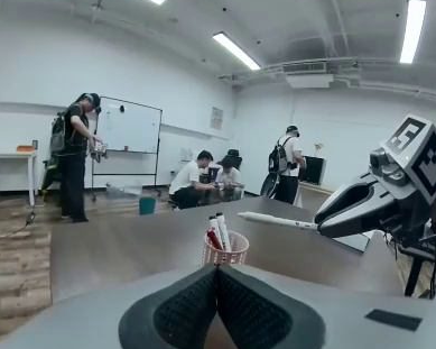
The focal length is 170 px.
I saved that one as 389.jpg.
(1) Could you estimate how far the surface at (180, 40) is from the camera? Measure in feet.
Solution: The camera is separated from the surface at (180, 40) by 9.2 feet.
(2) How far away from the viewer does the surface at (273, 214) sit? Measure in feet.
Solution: The surface at (273, 214) lies at roughly 2.7 feet from the camera.
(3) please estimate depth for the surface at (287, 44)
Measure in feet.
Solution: From the viewpoint of this photo, the surface at (287, 44) is 9.2 feet away.
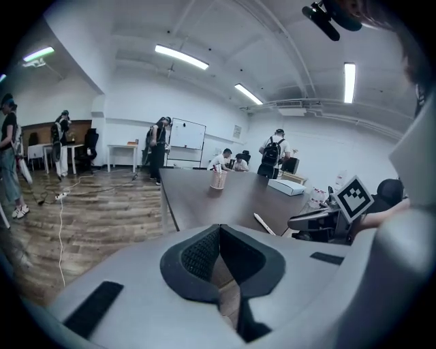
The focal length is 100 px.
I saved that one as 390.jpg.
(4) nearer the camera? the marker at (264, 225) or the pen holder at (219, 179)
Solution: In the comparison between the marker at (264, 225) and the pen holder at (219, 179), the closer to the camera is the marker.
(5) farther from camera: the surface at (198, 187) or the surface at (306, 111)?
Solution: Of the surface at (198, 187) and the surface at (306, 111), the more remote from the camera is the surface at (306, 111).
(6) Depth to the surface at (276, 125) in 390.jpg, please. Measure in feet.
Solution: Seen from the camera, the surface at (276, 125) in 390.jpg lies at a depth of 12.1 feet.
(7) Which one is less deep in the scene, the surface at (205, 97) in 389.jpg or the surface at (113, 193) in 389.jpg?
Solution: When the surface at (205, 97) in 389.jpg and the surface at (113, 193) in 389.jpg are compared by distance to the camera, the closer is the surface at (113, 193) in 389.jpg.
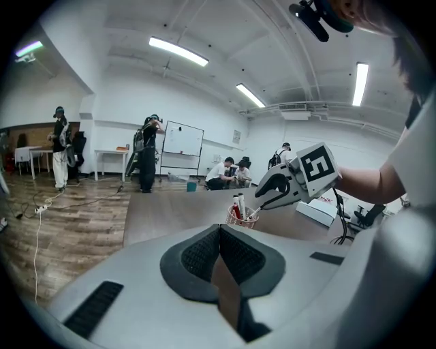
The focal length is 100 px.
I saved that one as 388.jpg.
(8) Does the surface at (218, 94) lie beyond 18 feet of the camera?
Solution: No.
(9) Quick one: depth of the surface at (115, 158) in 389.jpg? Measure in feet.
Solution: The depth of the surface at (115, 158) in 389.jpg is 9.0 feet.
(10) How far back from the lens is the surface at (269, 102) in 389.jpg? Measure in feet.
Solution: Looking through the camera, the surface at (269, 102) in 389.jpg is about 13.6 feet away.
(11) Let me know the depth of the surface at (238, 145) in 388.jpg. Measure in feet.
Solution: The z-distance from the camera to the surface at (238, 145) in 388.jpg is 14.5 feet.
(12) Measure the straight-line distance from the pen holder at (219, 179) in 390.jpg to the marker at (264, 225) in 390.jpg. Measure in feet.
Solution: The segment joining the pen holder at (219, 179) in 390.jpg and the marker at (264, 225) in 390.jpg has a length of 1.1 feet.
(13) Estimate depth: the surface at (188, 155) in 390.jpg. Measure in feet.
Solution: From where the picture was taken, the surface at (188, 155) in 390.jpg is about 11.5 feet away.
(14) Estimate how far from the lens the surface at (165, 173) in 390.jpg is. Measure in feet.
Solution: The estimated depth of the surface at (165, 173) in 390.jpg from the camera is 2.2 feet.
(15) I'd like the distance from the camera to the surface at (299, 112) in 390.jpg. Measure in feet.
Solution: The surface at (299, 112) in 390.jpg appears at a camera distance of 8.4 feet.
